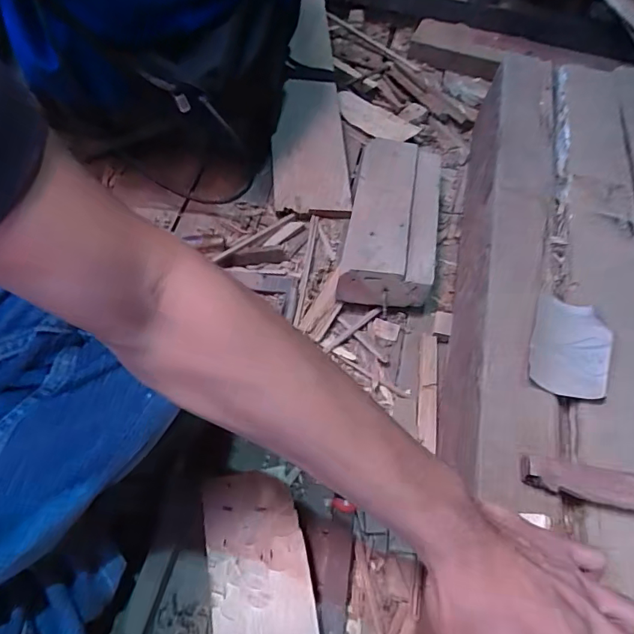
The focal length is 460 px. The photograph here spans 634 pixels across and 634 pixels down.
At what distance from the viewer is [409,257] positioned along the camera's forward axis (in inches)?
20.44

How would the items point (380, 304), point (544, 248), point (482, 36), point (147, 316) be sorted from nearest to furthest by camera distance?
point (147, 316), point (544, 248), point (380, 304), point (482, 36)

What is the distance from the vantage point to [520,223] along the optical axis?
45.9 cm

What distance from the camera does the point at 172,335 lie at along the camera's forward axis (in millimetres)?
219

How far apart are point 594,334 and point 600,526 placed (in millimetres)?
159

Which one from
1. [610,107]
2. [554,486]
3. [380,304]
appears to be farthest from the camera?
[610,107]

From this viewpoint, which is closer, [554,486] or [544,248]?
[554,486]

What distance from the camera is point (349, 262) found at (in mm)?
504

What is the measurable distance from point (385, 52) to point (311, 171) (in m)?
0.325

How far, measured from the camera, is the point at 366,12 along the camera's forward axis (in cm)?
81.6

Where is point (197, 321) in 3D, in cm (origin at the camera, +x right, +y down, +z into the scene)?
(-5.8, 0.2, 22.2)

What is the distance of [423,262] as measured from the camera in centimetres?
51.6

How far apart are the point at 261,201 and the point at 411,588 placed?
49.7cm

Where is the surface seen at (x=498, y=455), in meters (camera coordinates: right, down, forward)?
(0.138, 0.105, 0.347)

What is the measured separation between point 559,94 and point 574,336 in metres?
0.370

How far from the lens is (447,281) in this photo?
22.67 inches

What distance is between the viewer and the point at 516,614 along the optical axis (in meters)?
0.243

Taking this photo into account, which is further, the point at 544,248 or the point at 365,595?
the point at 544,248

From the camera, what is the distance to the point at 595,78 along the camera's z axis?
61.8 cm

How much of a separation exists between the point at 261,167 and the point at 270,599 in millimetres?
546

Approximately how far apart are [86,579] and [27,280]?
277 mm

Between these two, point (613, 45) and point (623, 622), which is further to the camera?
point (613, 45)

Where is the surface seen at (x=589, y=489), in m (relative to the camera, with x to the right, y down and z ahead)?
(0.189, 0.119, 0.317)
